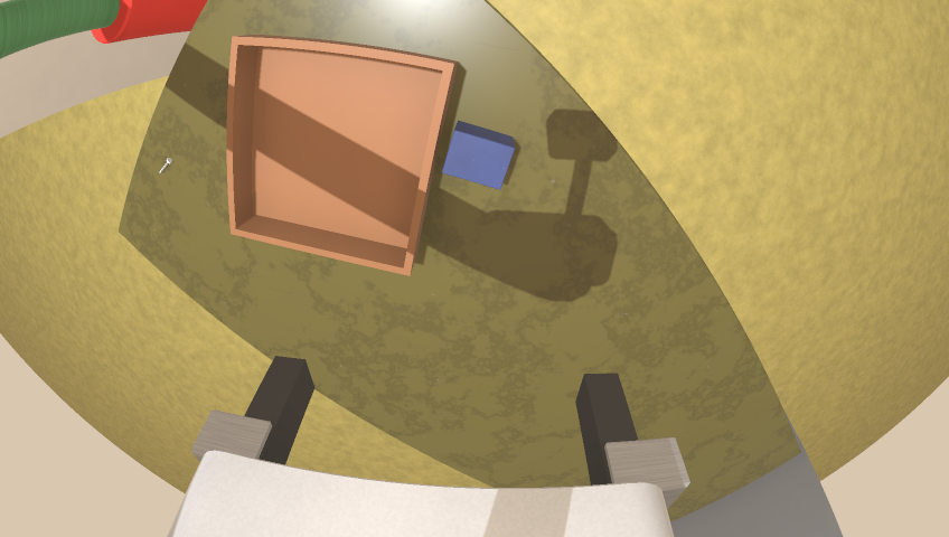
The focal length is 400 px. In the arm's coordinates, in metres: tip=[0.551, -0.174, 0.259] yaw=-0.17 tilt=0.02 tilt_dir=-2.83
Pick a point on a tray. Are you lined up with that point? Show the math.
Tray: pixel (334, 145)
Where the gripper would land: (472, 166)
Gap right in the image ≈ -0.134 m
Gap up in the image ≈ 0.006 m
Image right, in the arm's axes = (cos(yaw), sin(yaw)) = (cos(-0.17), sin(-0.17)) = (0.986, -0.169)
Image up, in the arm's axes = (-sin(yaw), cos(yaw)) = (0.169, 0.986)
Move = gap right * image right + gap up * image up = -0.134 * (0.986, -0.169) + 0.006 * (0.169, 0.986) = (-0.131, 0.029) m
Goal = tip + move = (0.551, -0.174) + (-0.131, 0.029) = (0.420, -0.145) m
Distance to move = sqrt((-0.131)^2 + 0.029^2) = 0.134 m
Lined up (within 0.02 m)? 0.134 >= 0.02, so no
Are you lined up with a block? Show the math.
Block: pixel (479, 154)
Where the gripper would land: (472, 166)
Gap right in the image ≈ 0.006 m
Gap up in the image ≈ 0.009 m
Image right, in the arm's axes = (cos(yaw), sin(yaw)) = (cos(-0.17), sin(-0.17)) = (0.986, -0.169)
Image up, in the arm's axes = (-sin(yaw), cos(yaw)) = (0.169, 0.986)
Move = gap right * image right + gap up * image up = 0.006 * (0.986, -0.169) + 0.009 * (0.169, 0.986) = (0.007, 0.008) m
Goal = tip + move = (0.551, -0.174) + (0.007, 0.008) = (0.558, -0.166) m
Distance to move = sqrt(0.007^2 + 0.008^2) = 0.011 m
Lined up (within 0.02 m)? 0.011 < 0.02, so yes
